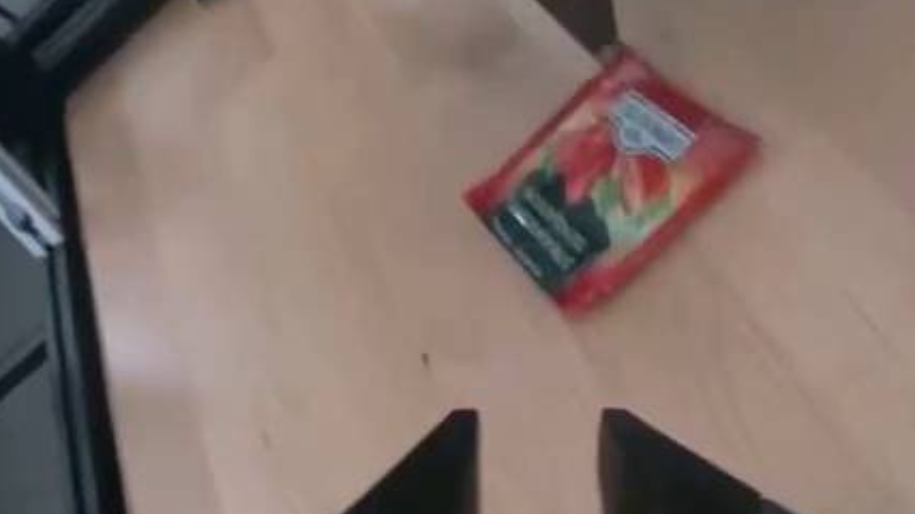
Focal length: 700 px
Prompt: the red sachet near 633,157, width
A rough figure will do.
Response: 3 inches

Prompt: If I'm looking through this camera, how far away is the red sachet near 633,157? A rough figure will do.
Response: 9 inches

